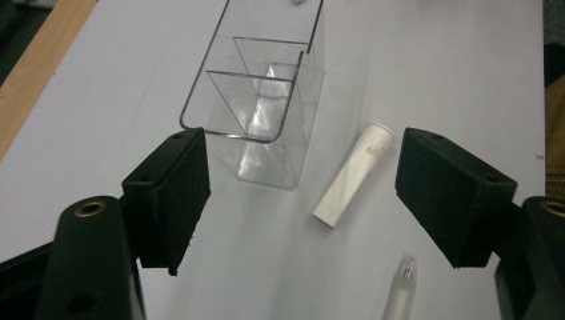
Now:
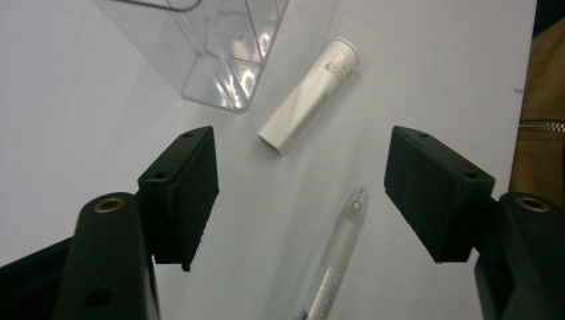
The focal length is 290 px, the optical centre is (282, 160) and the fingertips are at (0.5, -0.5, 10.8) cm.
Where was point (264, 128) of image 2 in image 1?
[318, 208]
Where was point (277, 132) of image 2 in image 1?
[331, 212]
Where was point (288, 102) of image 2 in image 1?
[337, 183]
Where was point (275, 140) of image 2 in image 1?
[329, 219]
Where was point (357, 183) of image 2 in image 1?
[405, 251]
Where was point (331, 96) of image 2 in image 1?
[371, 171]
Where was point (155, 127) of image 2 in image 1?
[214, 206]
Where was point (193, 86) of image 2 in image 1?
[246, 166]
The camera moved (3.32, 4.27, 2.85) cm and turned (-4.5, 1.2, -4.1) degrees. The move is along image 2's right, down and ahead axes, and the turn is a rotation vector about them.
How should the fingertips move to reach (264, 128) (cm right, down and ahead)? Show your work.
Same point in image 1: (318, 208)
Lens distortion: small
With the camera's turn undone = (318, 208) rotated by (4.5, -1.2, 4.1) degrees = (309, 187)
Parallax in y = 187 - 128 = 59 px
Pixels from centre = 187 - 160 = 27 px
Depth = (focal length * move down - pixels from centre * move ahead) / parallax = (290 * 4.27 - 27 * 2.85) / 59 = (1238.3 - 76.95) / 59 = 1161.35 / 59 = 19.7 cm
Right of the camera = (x - centre x) * depth / focal length = (264 - 282) * 19.7 / 290 = -1.2 cm
Down from the camera = (y - centre y) * depth / focal length = (128 - 160) * 19.7 / 290 = -2.2 cm
Offset = (right, down, depth) - fingertips = (-1.2, -2.2, 19.7) - (0.5, -0.5, 10.8) = (-1.7, -1.7, 8.9) cm
If I closed now, would that point be between the fingertips? no
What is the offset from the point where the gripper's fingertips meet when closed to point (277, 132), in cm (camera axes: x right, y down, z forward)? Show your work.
Same point in image 1: (331, 212)
Lens distortion: small
With the camera's turn undone = (331, 212) rotated by (4.5, -1.2, 4.1) degrees = (321, 192)
Parallax in y = 192 - 132 = 60 px
Pixels from centre = 192 - 160 = 32 px
Depth = (focal length * move down - pixels from centre * move ahead) / parallax = (290 * 4.27 - 32 * 2.85) / 60 = (1238.3 - 91.2) / 60 = 1147.1 / 60 = 19.1 cm
Right of the camera = (x - centre x) * depth / focal length = (277 - 282) * 19.1 / 290 = -0.3 cm
Down from the camera = (y - centre y) * depth / focal length = (132 - 160) * 19.1 / 290 = -1.8 cm
Offset = (right, down, depth) - fingertips = (-0.3, -1.8, 19.1) - (0.5, -0.5, 10.8) = (-0.8, -1.3, 8.3) cm
If I closed now, would that point be between the fingertips? no
